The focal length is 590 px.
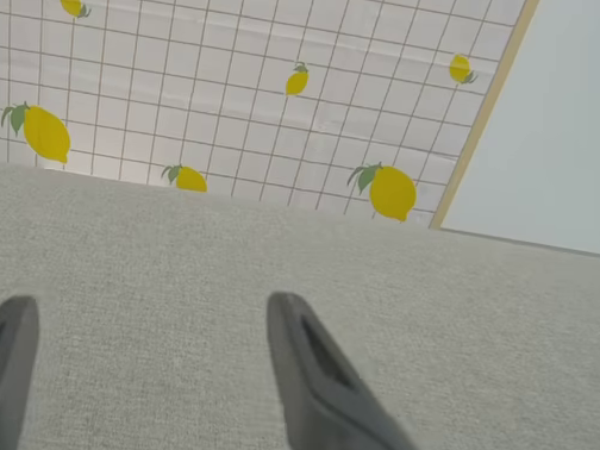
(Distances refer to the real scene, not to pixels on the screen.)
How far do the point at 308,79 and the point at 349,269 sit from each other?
60.8 centimetres

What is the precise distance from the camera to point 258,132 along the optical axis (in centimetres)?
100.0

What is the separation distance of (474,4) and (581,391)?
73.2cm

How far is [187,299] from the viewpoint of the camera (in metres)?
0.34

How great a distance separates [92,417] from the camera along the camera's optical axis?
0.24 m

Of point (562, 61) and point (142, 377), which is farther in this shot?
point (562, 61)

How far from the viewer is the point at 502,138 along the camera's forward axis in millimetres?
1248

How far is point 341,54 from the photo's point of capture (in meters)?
0.96

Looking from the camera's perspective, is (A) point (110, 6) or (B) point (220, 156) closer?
(A) point (110, 6)

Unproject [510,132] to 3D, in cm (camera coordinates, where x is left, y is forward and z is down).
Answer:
(-37.5, 124.6, -16.8)

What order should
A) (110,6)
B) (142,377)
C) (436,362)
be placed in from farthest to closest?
(110,6)
(436,362)
(142,377)

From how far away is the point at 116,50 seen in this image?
90.1 centimetres

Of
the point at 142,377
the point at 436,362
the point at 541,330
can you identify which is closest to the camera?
the point at 142,377

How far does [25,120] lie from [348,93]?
527 millimetres

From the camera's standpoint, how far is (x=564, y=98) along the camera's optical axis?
122.9 cm

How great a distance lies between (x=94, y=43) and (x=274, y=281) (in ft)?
2.21

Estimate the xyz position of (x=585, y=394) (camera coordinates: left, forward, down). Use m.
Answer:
(-0.151, 0.362, 0.093)

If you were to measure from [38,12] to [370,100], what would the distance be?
21.13 inches

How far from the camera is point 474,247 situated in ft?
1.67

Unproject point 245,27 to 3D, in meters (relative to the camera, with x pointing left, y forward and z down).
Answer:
(0.083, 0.920, -0.298)

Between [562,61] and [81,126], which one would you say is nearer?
[81,126]

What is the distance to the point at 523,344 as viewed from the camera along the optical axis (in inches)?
15.44

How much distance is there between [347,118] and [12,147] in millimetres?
561
